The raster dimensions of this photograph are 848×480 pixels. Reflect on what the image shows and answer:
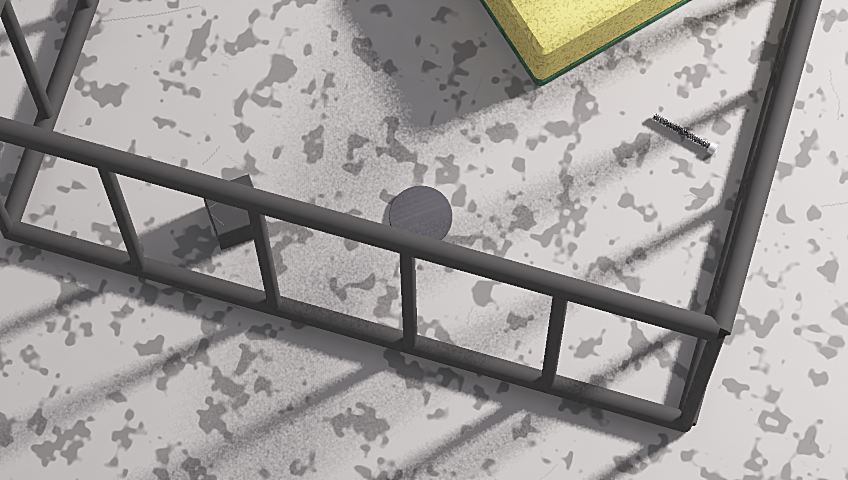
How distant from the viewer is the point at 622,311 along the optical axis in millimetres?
890

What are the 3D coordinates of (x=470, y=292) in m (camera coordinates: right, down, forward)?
(0.017, 0.020, 1.030)

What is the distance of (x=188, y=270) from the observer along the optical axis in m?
1.025

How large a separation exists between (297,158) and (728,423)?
0.623 feet

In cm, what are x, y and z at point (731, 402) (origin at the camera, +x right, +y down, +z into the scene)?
(11.3, 6.0, 101.7)

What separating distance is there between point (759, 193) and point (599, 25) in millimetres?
149

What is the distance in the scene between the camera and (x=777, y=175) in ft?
3.422

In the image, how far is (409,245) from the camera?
89.6 cm

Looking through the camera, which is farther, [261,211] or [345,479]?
[345,479]

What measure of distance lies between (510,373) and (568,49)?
0.405ft

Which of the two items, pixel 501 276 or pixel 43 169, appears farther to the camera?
pixel 43 169

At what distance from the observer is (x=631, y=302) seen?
890mm

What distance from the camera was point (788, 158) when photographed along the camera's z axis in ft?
3.429

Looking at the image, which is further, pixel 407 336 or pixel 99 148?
pixel 407 336

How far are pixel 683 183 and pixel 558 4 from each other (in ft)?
0.273

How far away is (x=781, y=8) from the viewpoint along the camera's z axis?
41.86 inches

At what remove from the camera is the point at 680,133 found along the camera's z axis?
41.18 inches
